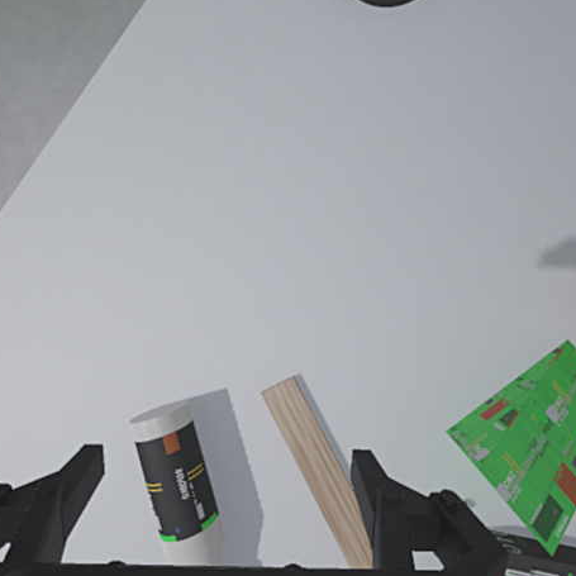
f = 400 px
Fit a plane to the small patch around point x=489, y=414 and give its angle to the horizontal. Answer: 90 deg.
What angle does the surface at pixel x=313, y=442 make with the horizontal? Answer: 0 deg.
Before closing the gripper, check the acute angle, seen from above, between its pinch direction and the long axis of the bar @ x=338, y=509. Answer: 61 deg.
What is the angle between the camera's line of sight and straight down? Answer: 5 deg.
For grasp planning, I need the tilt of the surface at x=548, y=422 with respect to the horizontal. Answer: 30 deg.
